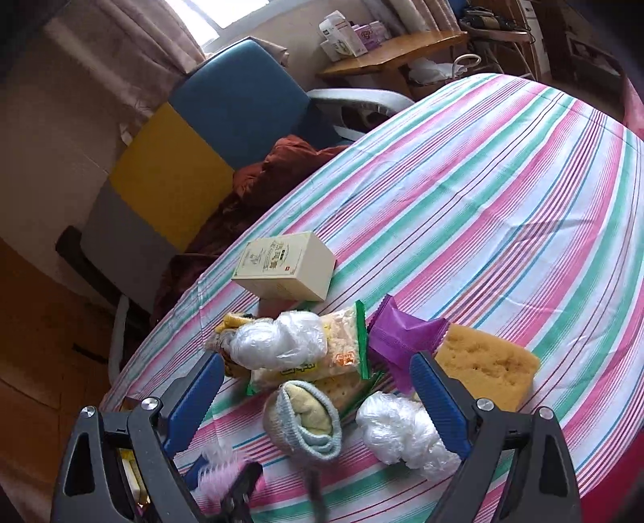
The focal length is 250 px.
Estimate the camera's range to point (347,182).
~32.2 cm
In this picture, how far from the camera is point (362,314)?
~19.0 cm
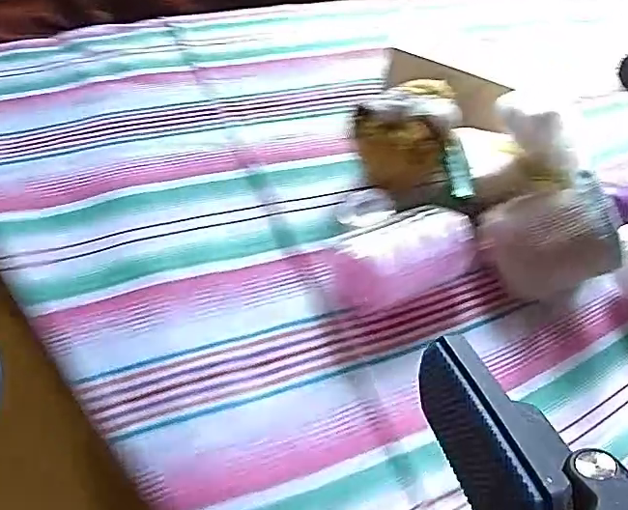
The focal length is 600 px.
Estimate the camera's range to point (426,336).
~29.0 cm
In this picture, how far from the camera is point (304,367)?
~26.7 cm
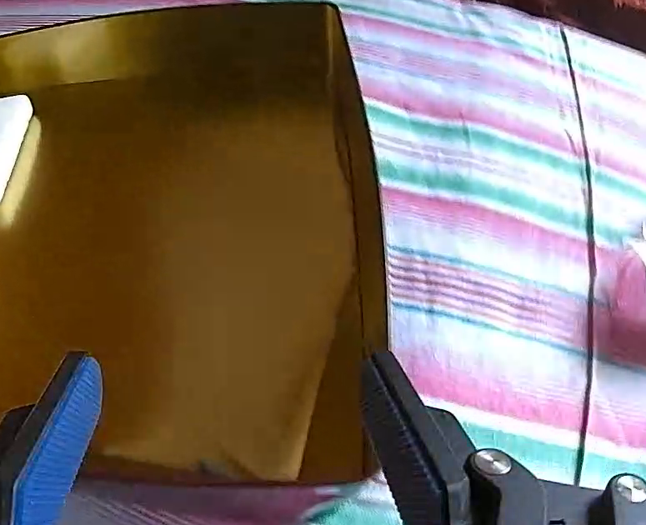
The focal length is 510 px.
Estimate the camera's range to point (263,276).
~24.0 cm
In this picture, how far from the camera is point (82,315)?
~22.2 cm
